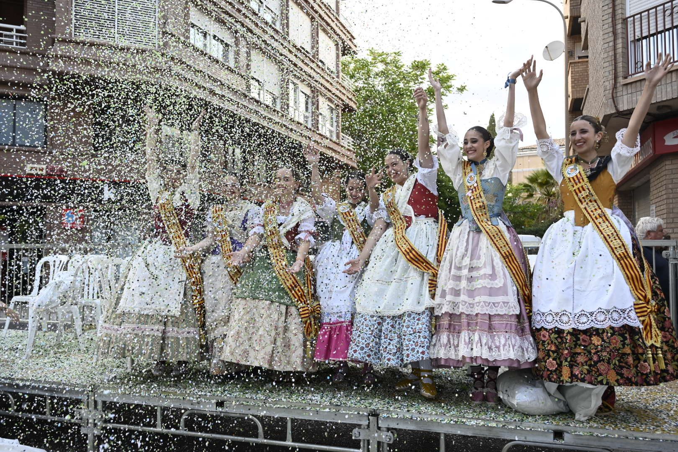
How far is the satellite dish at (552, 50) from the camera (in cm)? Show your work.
Edges: (542, 51), (564, 51)
Physical span ≈ 21.6 cm
Span in pixels = 564 − 542 = 22 px
Focal length ≈ 550 px
Depth = focal length × physical span ÷ span in pixels = 550 × 21.6 ÷ 22 = 540.0 cm
